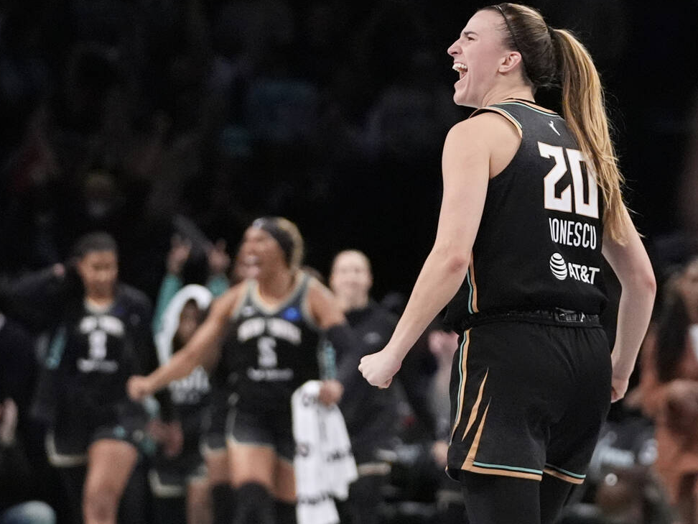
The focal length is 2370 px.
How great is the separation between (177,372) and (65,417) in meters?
1.58

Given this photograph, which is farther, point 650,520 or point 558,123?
point 650,520

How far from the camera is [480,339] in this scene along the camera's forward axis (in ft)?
17.2

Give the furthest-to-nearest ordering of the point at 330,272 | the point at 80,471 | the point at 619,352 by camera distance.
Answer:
the point at 330,272, the point at 80,471, the point at 619,352

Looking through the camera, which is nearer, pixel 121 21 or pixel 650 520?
pixel 650 520

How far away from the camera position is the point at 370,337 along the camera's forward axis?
579 inches

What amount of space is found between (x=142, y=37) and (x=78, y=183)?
2796 millimetres

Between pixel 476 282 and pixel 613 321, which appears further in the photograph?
pixel 613 321

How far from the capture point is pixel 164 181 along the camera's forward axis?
2081 cm

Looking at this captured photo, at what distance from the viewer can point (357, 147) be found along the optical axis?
21029mm

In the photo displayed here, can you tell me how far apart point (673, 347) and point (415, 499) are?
4.75m

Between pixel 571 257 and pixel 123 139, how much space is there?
52.9 feet

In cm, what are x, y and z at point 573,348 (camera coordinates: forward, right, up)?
(525, 50, -19)

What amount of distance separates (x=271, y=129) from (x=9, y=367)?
5668 millimetres

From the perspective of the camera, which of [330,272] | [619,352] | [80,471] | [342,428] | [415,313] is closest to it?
[415,313]

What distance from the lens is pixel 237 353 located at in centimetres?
1373

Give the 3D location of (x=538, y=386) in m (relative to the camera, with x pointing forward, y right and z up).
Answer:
(5.09, 0.41, -0.27)

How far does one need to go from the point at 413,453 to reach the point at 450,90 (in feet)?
12.3

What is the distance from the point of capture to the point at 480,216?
5.11 m

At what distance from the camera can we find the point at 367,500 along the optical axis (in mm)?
14621

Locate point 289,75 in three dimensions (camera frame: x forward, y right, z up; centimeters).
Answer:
(2247, -57, 177)

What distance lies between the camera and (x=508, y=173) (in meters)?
5.25

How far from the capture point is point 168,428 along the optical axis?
16.9 m
